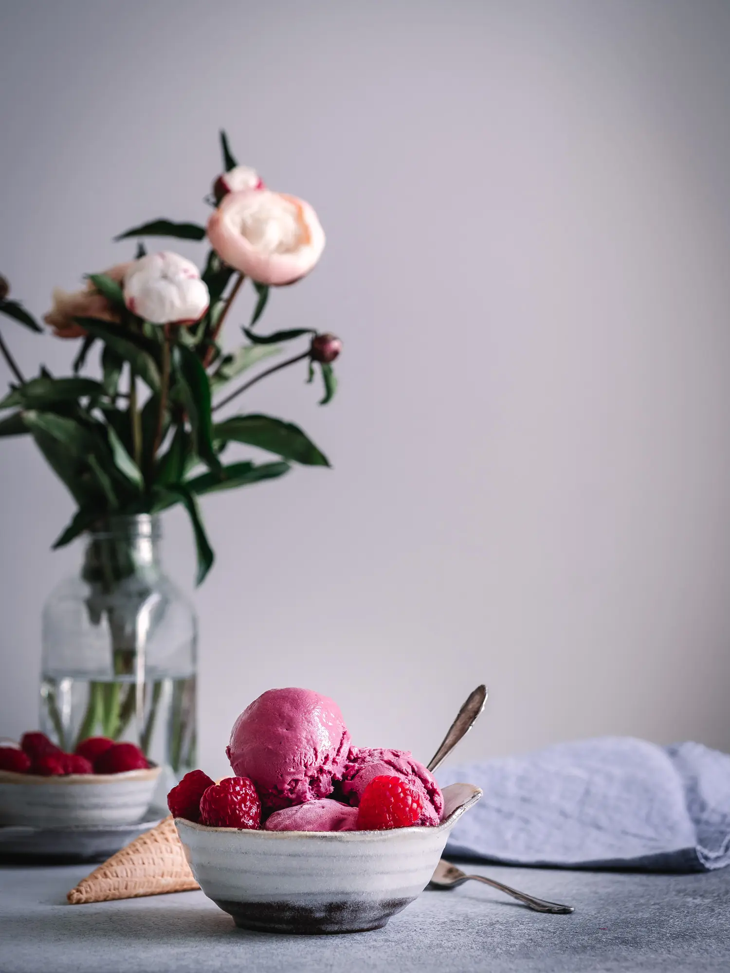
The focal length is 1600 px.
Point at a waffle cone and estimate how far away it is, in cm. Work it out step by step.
Pixel: (139, 869)
Endpoints: (67, 898), (183, 851)
Apparent size = sqrt((183 - 67)^2 + (898 - 851)^2) = 125 px
Actual size: about 5.7 cm
Distance = focal length * actual size / apparent size = 1600 * 5.7 / 125 = 73.0 cm
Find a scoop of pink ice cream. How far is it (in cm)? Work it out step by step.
Pixel: (289, 746)
Endpoints: (256, 789), (330, 699)
Apparent size = sqrt((330 - 256)^2 + (789 - 699)^2) = 117 px
Actual size: about 4.8 cm
Distance = focal length * actual size / apparent size = 1600 * 4.8 / 117 = 65.6 cm
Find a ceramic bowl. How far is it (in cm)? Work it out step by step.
Pixel: (318, 872)
Endpoints: (198, 880), (438, 857)
Apparent size = sqrt((438 - 198)^2 + (880 - 857)^2) = 241 px
Actual size: about 9.3 cm
Distance = focal length * actual size / apparent size = 1600 * 9.3 / 241 = 61.7 cm
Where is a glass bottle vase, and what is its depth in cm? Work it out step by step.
Pixel: (122, 650)
Endpoints: (107, 519), (161, 792)
Apparent size = sqrt((161 - 107)^2 + (792 - 519)^2) = 278 px
Actual size: about 16.0 cm
Distance = focal length * actual size / apparent size = 1600 * 16.0 / 278 = 92.1 cm
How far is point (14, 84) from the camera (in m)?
1.21
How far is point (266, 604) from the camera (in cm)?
121.4
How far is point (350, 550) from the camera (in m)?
1.23
